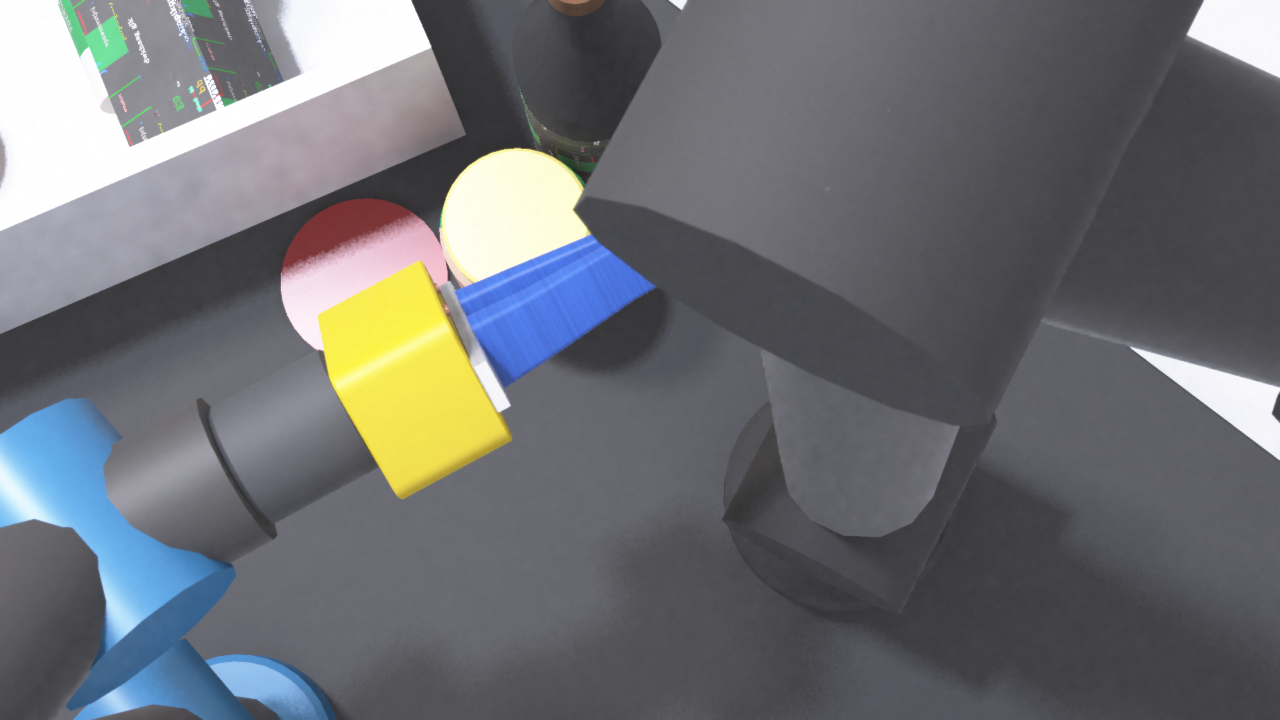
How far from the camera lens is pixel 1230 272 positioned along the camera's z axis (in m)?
0.473

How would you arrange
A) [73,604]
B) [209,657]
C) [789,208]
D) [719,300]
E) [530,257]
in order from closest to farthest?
[789,208]
[719,300]
[73,604]
[530,257]
[209,657]

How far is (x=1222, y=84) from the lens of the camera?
0.467 meters

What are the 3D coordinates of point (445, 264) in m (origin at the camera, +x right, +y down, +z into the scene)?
(-0.115, -0.056, 1.184)

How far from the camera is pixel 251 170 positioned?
1.098 meters

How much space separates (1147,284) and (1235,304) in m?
0.035

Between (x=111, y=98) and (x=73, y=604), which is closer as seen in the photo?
(x=73, y=604)

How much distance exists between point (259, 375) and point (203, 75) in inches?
7.44

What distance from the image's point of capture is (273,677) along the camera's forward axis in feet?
3.668

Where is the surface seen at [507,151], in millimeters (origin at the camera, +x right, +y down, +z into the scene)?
(-70, -111, 1064)

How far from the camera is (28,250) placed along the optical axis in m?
1.069

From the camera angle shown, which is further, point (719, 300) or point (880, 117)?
point (719, 300)

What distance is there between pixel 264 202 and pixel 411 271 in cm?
36.7

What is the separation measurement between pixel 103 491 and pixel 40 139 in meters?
0.500

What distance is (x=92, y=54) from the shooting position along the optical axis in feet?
3.672

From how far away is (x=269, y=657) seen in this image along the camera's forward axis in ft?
3.773

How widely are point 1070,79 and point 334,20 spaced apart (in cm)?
86.8

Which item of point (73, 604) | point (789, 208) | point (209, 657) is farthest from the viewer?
point (209, 657)

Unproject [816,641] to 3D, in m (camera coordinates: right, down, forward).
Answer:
(0.101, 0.162, 1.150)

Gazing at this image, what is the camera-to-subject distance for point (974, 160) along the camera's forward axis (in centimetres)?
39.2

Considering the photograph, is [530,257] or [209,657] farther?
[209,657]

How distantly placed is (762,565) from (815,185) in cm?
75.1

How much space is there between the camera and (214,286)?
3.901 ft
